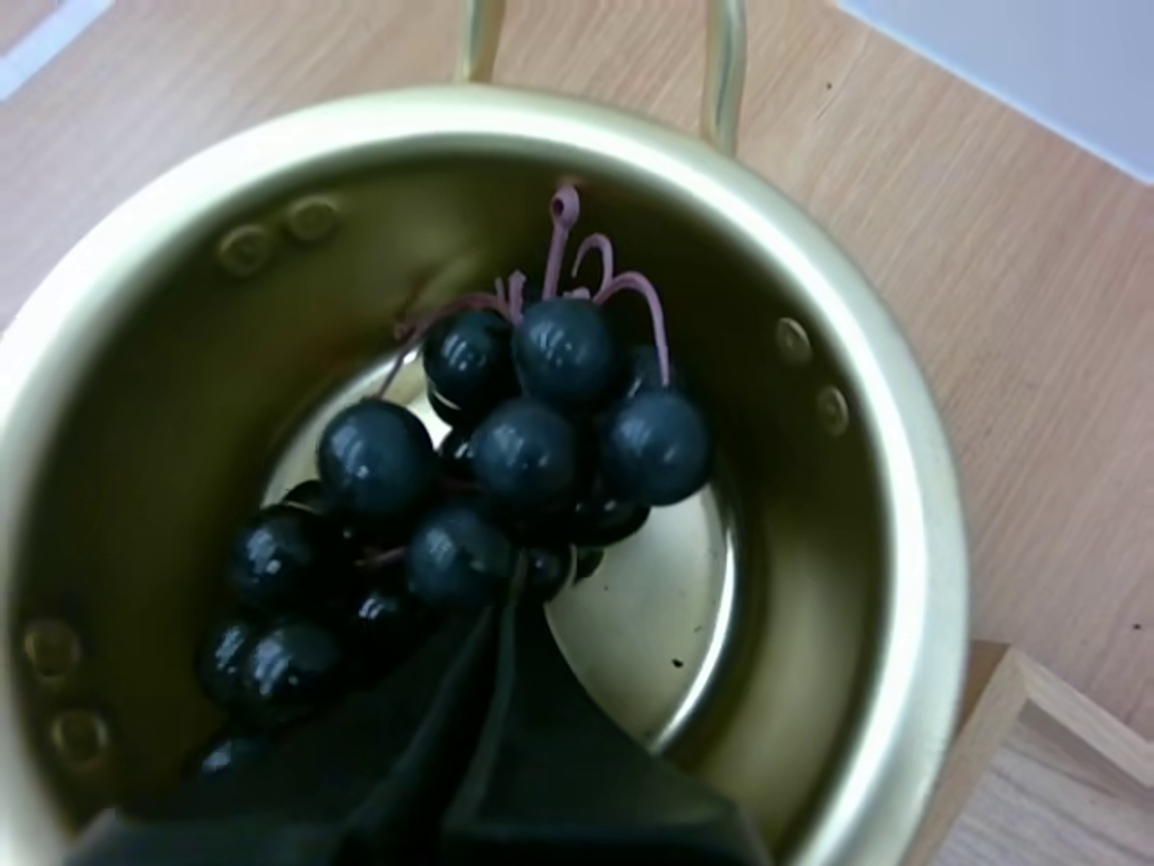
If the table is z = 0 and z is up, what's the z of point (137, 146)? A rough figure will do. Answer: 0 cm
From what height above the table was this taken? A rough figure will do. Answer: 18 cm
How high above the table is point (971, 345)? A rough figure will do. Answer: 0 cm
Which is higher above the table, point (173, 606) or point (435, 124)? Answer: Point (435, 124)
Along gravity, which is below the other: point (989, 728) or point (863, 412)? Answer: Point (989, 728)
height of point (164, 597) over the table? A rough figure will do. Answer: 3 cm
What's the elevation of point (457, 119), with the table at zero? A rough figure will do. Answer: 7 cm
